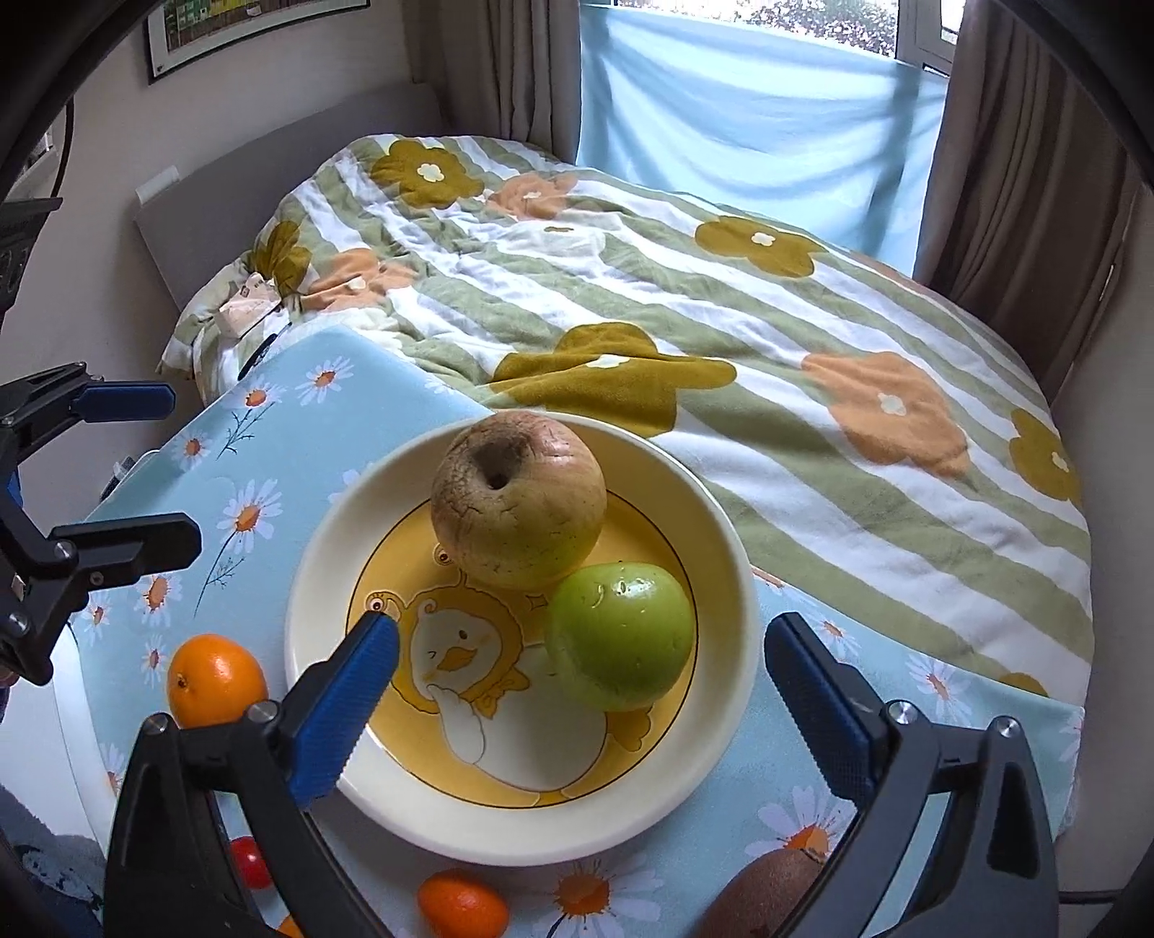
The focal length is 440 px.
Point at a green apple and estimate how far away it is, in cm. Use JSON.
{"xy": [621, 636], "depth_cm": 13.8}
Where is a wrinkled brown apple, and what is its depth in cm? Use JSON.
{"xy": [516, 502], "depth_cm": 15.4}
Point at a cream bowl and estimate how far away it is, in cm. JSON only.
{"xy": [729, 578], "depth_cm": 17.0}
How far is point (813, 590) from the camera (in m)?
0.383
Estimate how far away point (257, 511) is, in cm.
23.7
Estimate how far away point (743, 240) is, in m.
0.753
